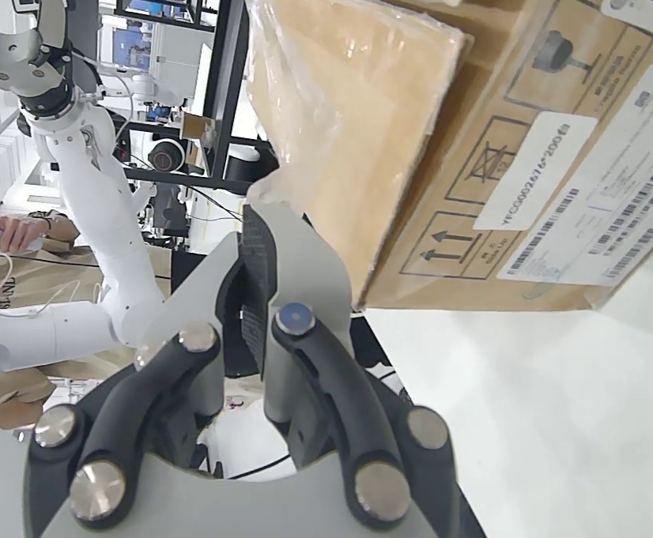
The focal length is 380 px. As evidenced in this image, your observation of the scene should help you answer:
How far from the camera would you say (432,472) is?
2.81 inches

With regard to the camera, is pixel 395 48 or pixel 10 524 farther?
pixel 10 524

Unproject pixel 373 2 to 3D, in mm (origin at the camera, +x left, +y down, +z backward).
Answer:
(-21, -109, -149)

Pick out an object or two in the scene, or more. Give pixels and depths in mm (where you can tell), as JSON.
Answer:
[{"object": "tape", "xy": [273, 187]}, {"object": "box", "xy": [475, 33], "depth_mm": 120}]

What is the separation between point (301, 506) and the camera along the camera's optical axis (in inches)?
2.46

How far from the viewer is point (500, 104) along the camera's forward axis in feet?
0.412

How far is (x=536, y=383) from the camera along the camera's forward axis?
0.956ft

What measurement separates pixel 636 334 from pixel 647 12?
0.181 m

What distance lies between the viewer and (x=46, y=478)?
0.199 ft

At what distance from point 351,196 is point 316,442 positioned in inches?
4.76

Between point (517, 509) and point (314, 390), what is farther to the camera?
point (517, 509)

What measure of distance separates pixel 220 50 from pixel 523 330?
0.927 meters

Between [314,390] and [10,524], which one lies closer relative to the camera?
[314,390]

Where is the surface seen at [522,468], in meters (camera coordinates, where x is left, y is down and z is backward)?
(-0.133, 0.137, -0.300)

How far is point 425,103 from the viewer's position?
0.127m

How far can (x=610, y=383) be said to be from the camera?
0.249m

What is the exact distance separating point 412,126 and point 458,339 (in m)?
0.258

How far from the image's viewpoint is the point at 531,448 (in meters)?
0.294
